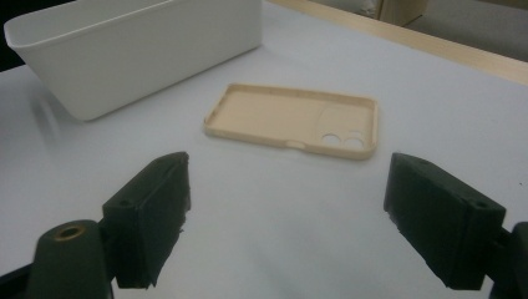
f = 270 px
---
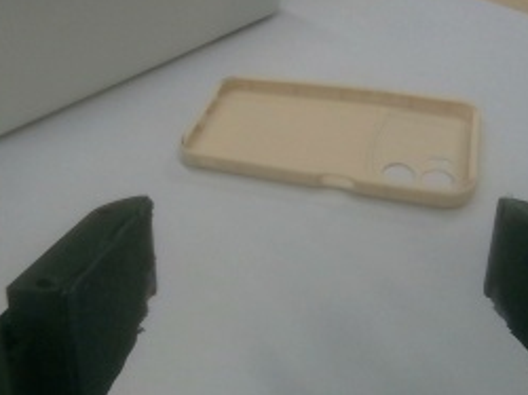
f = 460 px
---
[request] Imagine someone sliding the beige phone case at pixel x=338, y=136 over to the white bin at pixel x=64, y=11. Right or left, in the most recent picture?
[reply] Left.
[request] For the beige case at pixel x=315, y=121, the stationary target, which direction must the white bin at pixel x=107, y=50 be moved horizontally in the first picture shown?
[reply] Right.
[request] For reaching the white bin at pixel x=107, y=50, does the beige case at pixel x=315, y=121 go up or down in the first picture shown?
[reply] Up.
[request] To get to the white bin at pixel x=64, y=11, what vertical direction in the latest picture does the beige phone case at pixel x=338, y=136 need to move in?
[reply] Up.
